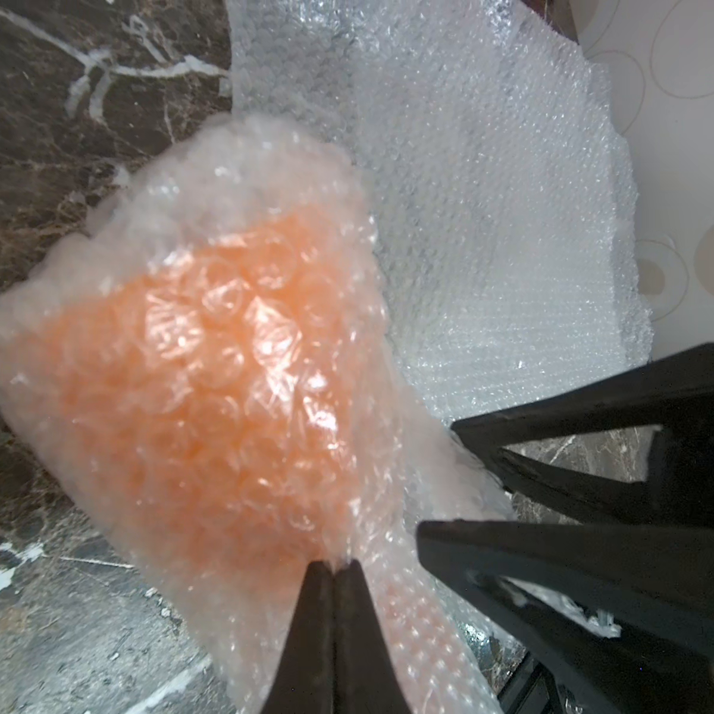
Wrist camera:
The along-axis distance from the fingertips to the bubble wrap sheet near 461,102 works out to 28 cm.
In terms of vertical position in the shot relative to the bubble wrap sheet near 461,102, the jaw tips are further down.
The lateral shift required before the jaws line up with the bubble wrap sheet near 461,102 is 10 cm to the right.
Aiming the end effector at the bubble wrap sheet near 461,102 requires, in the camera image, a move up.
